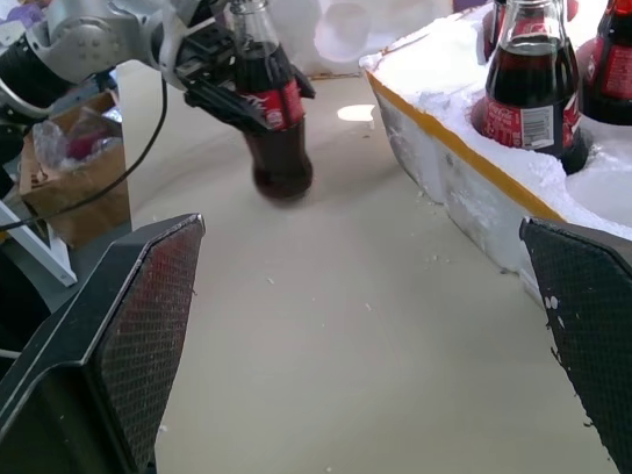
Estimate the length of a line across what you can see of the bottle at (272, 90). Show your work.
Physical size ≈ 4.3 cm
Edges: (244, 96), (298, 86)
Size in the image = sqrt((298 - 244)^2 + (96 - 86)^2) = 55 px
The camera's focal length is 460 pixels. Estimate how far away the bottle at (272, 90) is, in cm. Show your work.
Depth = focal length * physical size / size in the image = 460 * 4.3 / 55 = 36.0 cm
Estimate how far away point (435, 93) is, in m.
0.303
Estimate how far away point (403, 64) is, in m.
0.364
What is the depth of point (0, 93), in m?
0.393
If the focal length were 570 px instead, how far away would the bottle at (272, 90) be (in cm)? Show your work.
Depth = focal length * physical size / size in the image = 570 * 4.3 / 55 = 44.6 cm
